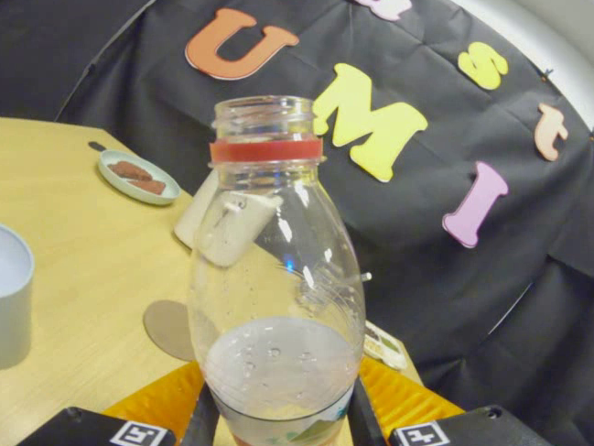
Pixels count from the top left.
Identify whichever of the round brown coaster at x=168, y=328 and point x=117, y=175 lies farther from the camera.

point x=117, y=175

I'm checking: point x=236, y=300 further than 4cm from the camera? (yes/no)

yes

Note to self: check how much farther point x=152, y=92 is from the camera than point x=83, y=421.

around 71.1cm

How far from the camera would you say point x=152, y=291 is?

around 34.3cm

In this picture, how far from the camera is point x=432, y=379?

around 83.3cm

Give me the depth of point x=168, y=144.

around 77.2cm

